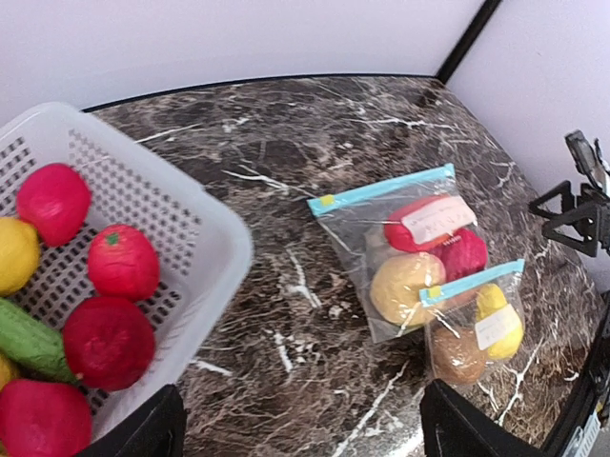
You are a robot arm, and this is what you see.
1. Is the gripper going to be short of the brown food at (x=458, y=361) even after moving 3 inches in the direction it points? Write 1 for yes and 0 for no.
1
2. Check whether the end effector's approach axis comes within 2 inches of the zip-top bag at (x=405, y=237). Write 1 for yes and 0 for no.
0
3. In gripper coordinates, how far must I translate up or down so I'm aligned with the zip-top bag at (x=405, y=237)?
down by 1.7 inches
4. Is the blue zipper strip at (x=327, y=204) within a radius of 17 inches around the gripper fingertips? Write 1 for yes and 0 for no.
1
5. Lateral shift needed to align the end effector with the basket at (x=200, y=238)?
left by 3.0 inches
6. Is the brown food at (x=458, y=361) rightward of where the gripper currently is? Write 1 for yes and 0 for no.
1
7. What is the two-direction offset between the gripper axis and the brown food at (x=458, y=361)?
right by 5.8 inches, then down by 5.2 inches
